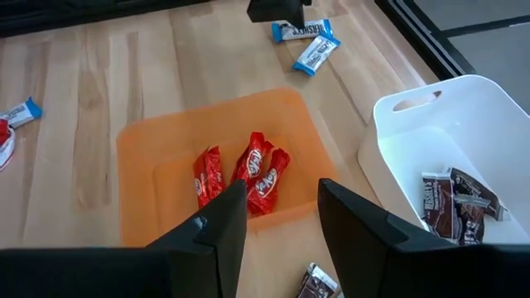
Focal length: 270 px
Input: If the image were cropped to keep only x >= width / 2, would the part of the white tray at column 462, row 132 be cut out?
Output: no
Input: Which side of centre would the white tray at column 462, row 132 appear on in a copy of this photo wrongly mirrored left-to-right twice, left or right?
Output: right
